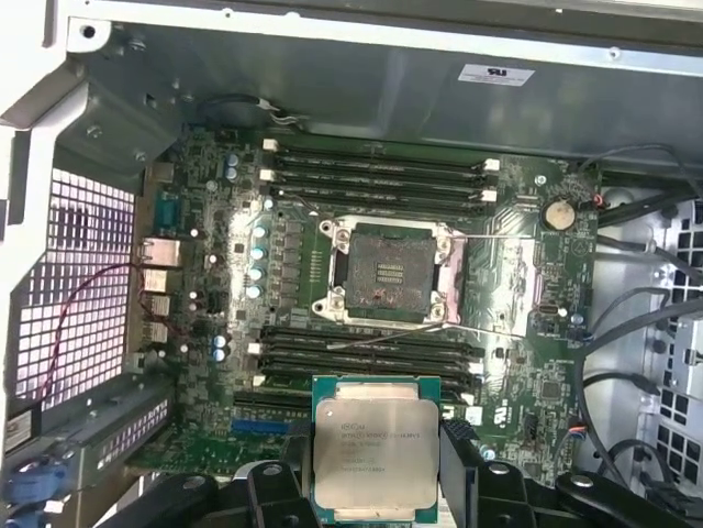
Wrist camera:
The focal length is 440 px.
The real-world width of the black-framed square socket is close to 9 cm.
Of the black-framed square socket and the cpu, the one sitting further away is the black-framed square socket.
